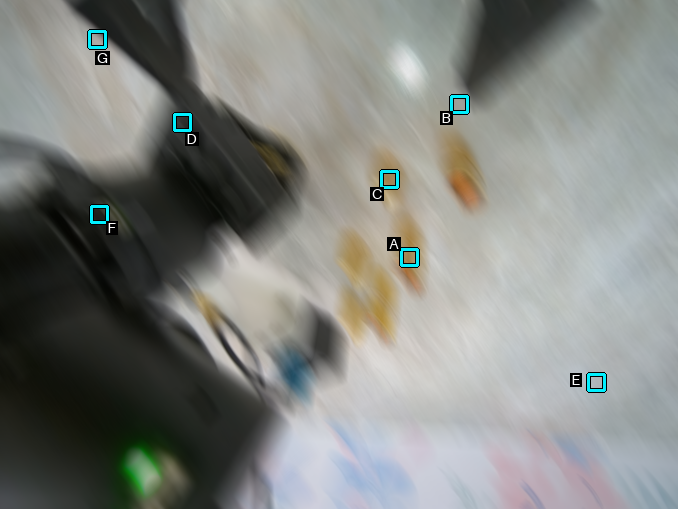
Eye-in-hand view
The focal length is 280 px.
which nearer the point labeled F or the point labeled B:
The point labeled F.
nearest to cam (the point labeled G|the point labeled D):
The point labeled D.
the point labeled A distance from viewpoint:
22.2 cm.
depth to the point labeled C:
20.6 cm.
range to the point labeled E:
32.9 cm.
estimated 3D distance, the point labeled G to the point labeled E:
56.7 cm.
